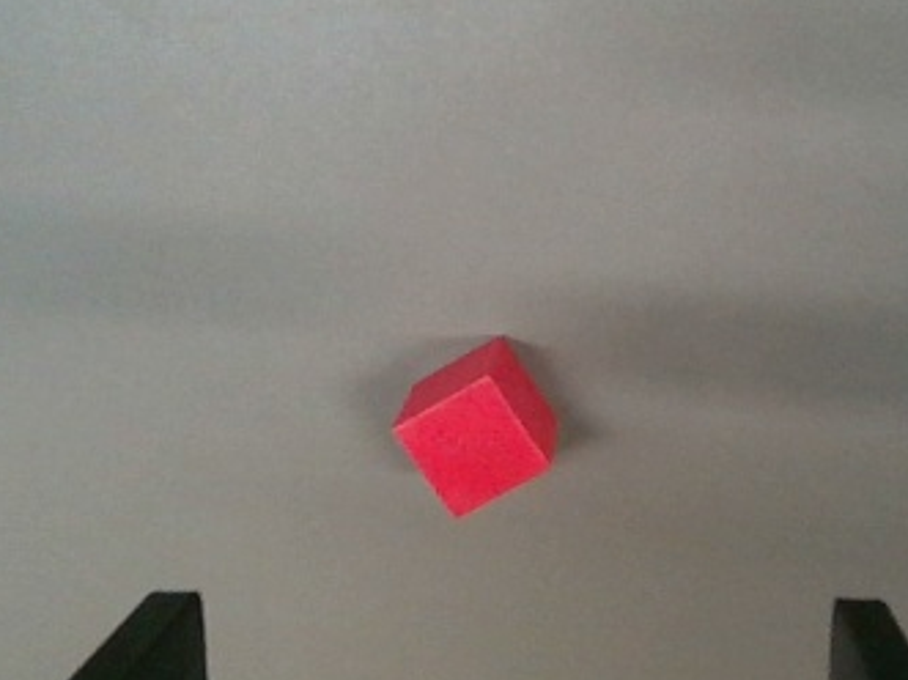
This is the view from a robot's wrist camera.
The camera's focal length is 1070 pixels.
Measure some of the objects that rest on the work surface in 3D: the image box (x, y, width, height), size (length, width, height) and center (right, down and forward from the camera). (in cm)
red cube: [392, 337, 165, 178]; [3.9, 3.8, 3.2]; [0.9, 2.2, 32.4] cm

